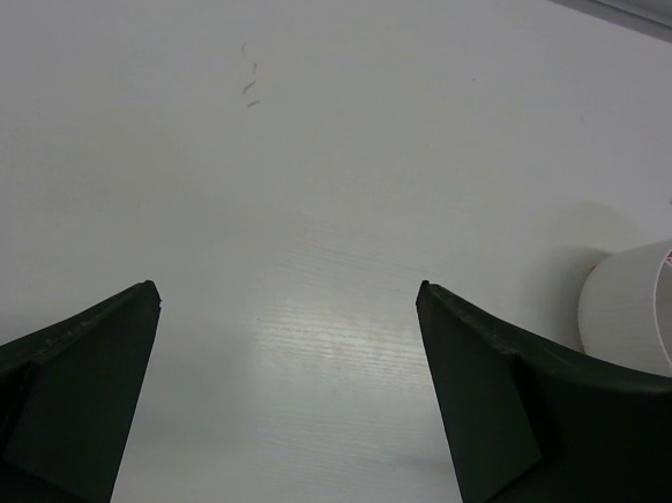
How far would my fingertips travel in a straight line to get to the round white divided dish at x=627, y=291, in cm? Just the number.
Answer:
34.6
